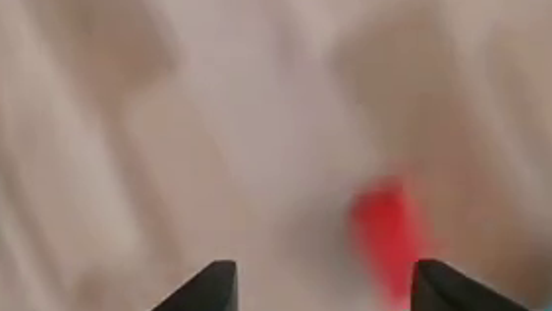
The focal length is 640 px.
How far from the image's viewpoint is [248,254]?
221 millimetres

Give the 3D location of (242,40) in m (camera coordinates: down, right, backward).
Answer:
(-0.039, -0.011, -0.219)

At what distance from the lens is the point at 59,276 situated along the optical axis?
0.237 metres

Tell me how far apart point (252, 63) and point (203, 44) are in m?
0.019

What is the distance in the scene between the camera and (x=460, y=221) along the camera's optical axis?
205 millimetres

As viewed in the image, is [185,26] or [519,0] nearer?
[519,0]

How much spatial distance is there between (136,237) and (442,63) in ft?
0.401

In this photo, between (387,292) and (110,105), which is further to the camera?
(110,105)

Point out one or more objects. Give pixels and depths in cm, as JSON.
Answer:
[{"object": "small red stapler", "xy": [384, 237], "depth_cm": 19.3}]

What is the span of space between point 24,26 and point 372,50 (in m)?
0.129

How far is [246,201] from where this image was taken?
0.220m

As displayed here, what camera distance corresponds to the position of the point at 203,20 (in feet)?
0.728

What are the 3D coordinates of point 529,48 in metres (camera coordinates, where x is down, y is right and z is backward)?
(-0.033, 0.079, -0.199)

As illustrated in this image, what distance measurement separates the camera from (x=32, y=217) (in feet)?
0.782

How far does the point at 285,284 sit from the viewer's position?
218mm

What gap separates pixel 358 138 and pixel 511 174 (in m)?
0.050

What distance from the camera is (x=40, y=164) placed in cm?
23.7
